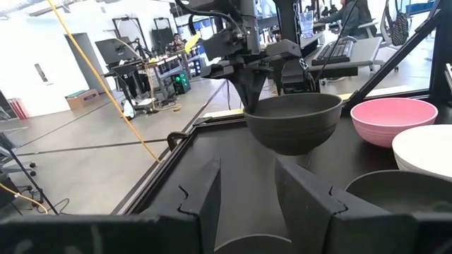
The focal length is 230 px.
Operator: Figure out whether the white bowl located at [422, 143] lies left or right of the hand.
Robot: Right
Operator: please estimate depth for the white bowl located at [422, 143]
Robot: ~39.6 cm
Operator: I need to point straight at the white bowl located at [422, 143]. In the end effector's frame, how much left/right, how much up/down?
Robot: 33.0 cm to the right / 10.4 cm down
